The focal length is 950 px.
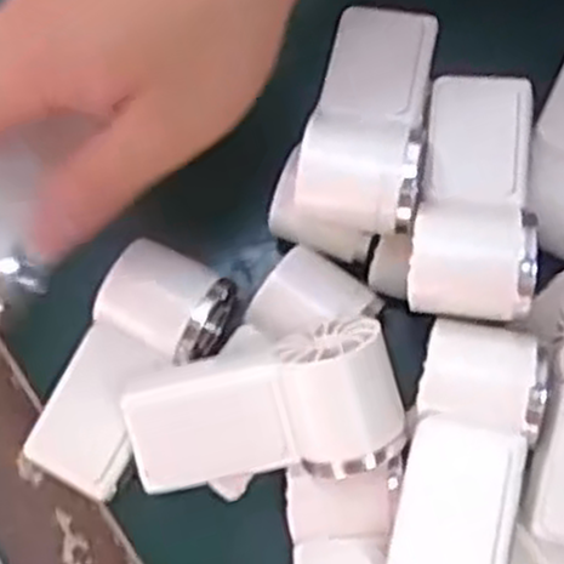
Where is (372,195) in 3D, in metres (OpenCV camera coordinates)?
(0.032, -0.031, 0.333)

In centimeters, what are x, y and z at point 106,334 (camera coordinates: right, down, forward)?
(-6.6, 1.9, 37.1)

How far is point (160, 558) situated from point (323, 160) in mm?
170

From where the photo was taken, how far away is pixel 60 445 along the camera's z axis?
368mm

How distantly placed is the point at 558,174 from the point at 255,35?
0.452 ft

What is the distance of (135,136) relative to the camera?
32.0cm

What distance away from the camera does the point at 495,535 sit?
31.7 centimetres

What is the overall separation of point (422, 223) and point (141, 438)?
122mm

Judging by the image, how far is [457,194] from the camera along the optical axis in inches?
13.25

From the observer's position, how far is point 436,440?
0.329 meters

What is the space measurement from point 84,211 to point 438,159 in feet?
0.417

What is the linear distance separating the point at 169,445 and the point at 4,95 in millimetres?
132

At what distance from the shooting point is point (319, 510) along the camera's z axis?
0.352 m

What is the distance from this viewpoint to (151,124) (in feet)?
1.045

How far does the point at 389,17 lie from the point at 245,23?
0.075m

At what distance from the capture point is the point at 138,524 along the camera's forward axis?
38.6cm

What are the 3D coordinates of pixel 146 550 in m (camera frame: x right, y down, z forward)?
(-0.052, 0.103, 0.385)

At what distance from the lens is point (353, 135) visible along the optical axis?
0.338 meters
